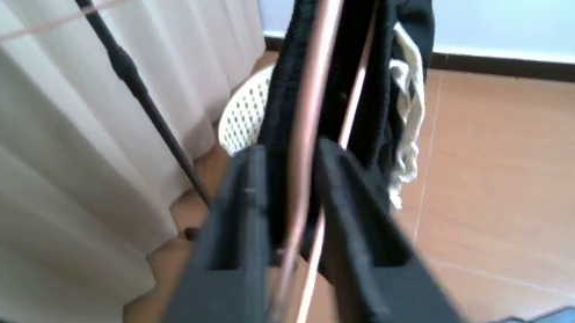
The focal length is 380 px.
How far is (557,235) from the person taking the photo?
1.16 metres

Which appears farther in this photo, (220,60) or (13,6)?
(220,60)

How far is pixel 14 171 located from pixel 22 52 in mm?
250

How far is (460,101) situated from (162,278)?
4.213 ft

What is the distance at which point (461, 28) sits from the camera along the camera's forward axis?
1.48m

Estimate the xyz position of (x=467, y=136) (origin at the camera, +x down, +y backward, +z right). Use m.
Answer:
(-0.091, -1.415, 0.645)

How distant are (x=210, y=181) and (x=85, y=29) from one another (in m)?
0.74

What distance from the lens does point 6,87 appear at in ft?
2.21

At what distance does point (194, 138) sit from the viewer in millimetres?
1352

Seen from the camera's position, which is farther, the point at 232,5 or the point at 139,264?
the point at 232,5

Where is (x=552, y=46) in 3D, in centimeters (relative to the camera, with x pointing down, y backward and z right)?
(-41.0, -143.1, 94.4)

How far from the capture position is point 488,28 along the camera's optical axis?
1.45 m

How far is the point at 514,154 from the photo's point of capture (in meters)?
1.34

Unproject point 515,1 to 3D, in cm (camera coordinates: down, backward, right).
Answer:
(-54.0, -134.5, 76.5)

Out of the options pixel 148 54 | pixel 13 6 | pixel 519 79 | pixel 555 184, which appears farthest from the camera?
pixel 519 79

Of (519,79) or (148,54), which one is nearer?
(148,54)

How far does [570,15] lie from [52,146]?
5.307 ft

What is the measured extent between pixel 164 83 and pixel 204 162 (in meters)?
0.44

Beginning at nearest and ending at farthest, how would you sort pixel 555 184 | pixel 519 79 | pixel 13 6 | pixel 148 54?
pixel 13 6
pixel 148 54
pixel 555 184
pixel 519 79

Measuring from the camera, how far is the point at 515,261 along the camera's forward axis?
113.4 centimetres

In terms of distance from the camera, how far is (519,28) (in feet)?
4.64

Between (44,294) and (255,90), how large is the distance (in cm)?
85.9

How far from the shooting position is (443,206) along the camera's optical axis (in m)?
1.27
